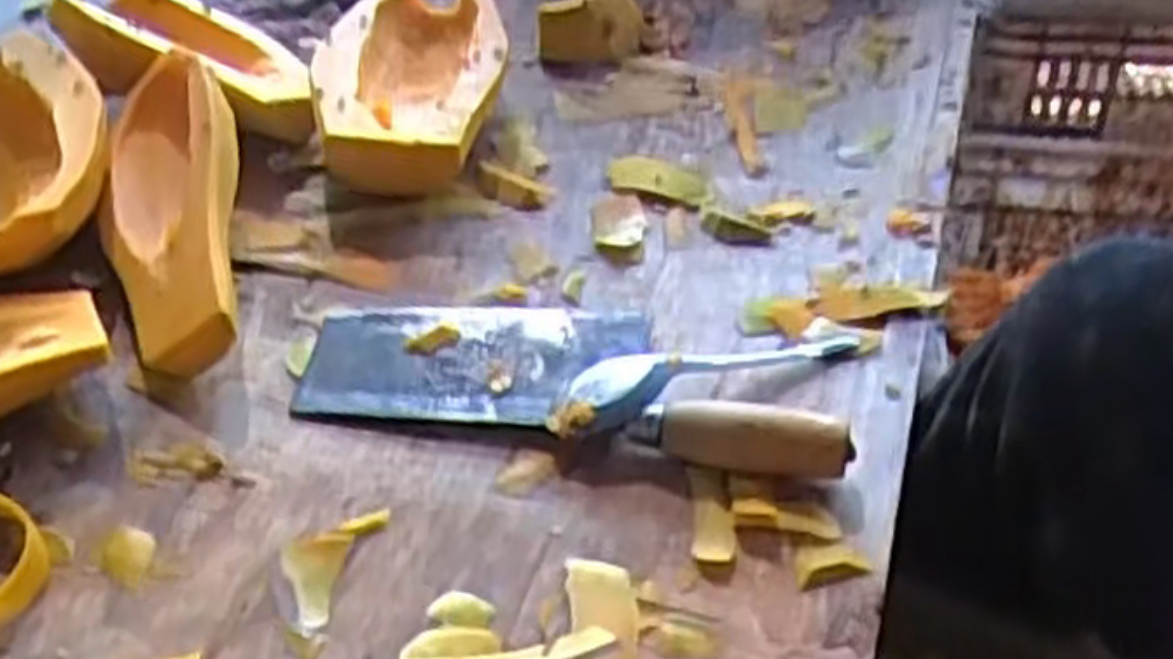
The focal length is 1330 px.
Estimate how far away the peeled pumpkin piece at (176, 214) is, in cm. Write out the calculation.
Endpoints: (176, 47), (172, 378)
True size ~ 17.3 cm
Apparent size = sqrt((176 - 172)**2 + (378 - 47)**2) = 331 px
Depth = focal length * true size / apparent size = 1330 * 17.3 / 331 = 69.5 cm
